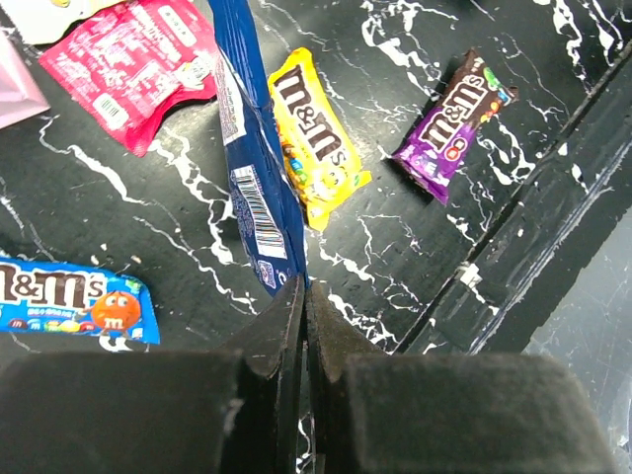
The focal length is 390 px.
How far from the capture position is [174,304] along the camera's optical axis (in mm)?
303

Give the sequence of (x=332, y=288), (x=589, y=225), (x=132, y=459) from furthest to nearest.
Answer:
(x=589, y=225) → (x=332, y=288) → (x=132, y=459)

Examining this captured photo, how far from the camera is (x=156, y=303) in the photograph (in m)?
0.299

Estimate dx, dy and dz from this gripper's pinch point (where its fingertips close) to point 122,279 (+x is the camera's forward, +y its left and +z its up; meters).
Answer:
(0.115, 0.126, -0.009)

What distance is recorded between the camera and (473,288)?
0.384 metres

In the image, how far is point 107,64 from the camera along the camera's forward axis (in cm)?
25.9

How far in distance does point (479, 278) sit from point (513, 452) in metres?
0.386

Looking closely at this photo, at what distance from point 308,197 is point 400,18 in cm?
17.2

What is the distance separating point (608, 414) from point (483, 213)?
0.322 meters

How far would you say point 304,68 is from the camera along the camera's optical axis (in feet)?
0.936

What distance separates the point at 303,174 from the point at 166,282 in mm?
135

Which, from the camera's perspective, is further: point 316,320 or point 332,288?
point 332,288

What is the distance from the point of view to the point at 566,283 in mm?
414

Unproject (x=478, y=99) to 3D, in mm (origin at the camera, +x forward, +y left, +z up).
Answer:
(318, -140, 116)

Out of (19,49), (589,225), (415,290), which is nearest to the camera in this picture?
(19,49)

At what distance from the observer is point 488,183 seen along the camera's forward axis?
0.368 meters

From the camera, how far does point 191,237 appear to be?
0.982ft

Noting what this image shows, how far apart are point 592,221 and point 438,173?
212 millimetres

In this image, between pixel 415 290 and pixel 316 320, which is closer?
pixel 316 320

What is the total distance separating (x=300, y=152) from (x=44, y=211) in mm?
186

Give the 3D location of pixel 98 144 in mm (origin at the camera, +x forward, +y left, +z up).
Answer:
(273, 149, 67)

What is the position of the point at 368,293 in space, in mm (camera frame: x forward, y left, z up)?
(349, -54, -49)

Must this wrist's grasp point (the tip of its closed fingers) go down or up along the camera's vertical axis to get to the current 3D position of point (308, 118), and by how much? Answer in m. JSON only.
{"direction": "up", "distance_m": 0.109}

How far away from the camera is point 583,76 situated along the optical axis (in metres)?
0.381

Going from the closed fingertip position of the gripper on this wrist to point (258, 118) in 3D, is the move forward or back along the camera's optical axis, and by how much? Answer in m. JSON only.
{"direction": "back", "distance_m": 0.019}

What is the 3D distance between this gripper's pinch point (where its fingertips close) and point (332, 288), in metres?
0.192

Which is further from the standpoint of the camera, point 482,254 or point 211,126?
point 482,254
